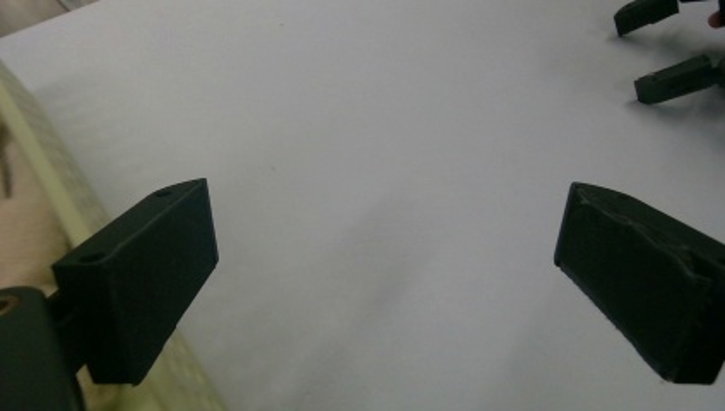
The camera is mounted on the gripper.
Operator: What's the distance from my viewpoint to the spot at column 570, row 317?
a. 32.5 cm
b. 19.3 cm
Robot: b
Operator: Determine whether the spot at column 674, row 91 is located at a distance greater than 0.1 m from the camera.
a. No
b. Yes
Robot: b
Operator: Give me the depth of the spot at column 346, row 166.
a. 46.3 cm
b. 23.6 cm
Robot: b
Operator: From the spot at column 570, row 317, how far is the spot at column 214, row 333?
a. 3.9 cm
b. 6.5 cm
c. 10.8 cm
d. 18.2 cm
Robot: d
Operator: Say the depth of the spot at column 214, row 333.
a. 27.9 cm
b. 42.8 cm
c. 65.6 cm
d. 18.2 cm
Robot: d
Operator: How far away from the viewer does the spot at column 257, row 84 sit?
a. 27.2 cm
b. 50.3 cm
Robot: a
